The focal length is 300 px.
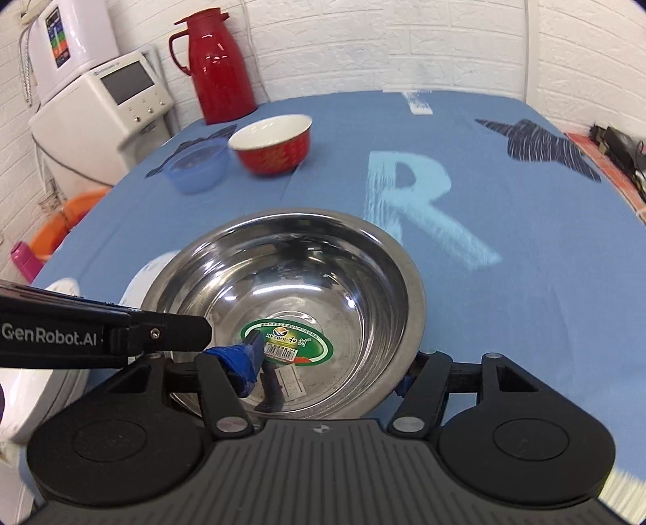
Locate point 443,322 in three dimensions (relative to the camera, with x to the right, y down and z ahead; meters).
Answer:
(0.080, 0.039, 0.188)

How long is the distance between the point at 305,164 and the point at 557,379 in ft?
1.176

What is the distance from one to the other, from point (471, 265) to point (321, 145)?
0.287 m

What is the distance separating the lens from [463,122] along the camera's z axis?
42.7 cm

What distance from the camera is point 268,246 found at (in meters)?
0.177

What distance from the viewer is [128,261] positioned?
29.6 centimetres

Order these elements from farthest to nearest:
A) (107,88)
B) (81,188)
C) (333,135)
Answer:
1. (81,188)
2. (107,88)
3. (333,135)

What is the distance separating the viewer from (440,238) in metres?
0.242

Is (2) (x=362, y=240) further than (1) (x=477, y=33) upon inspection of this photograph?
No

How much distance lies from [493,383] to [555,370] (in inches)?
5.23

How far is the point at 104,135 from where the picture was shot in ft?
1.815

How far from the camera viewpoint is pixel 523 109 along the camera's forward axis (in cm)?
47.4

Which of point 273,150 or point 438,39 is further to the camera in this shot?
point 438,39

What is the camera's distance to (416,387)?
7.2 centimetres

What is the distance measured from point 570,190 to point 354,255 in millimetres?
309

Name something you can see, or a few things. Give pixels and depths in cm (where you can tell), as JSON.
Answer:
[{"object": "orange basin", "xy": [61, 226]}, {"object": "red thermos", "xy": [218, 61], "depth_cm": 53.7}, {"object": "white appliance", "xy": [109, 109], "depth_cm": 50.3}]

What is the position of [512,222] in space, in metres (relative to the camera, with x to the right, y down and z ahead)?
(0.178, -0.039, 0.242)

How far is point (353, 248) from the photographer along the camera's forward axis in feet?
0.535
